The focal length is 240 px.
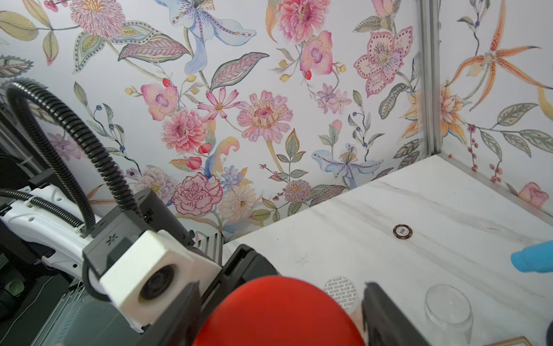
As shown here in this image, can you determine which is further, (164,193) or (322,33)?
(164,193)

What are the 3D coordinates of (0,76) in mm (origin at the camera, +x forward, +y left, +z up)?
(529, 605, 198)

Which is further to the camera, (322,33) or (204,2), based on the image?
(322,33)

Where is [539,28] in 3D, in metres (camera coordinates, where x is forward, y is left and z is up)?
(0.385, -0.444, 0.226)

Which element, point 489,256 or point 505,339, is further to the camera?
point 489,256

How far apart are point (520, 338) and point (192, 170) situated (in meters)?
0.73

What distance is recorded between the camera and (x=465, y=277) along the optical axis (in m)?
0.44

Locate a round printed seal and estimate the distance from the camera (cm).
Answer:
(341,289), 38.6 cm

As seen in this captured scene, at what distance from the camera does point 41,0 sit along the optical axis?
0.48 meters

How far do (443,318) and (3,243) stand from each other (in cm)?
56.5

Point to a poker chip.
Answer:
(401, 231)

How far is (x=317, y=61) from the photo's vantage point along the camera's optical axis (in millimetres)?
615

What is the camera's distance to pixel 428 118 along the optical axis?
2.321ft

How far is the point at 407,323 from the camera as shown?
72 millimetres

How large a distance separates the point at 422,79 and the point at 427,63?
0.156ft

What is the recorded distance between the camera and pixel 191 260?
0.13 meters

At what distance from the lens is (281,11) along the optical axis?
553 millimetres

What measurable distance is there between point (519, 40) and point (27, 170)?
3.538 feet

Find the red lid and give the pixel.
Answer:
(280,338)

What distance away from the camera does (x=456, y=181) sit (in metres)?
0.62

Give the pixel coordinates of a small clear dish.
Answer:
[448, 303]
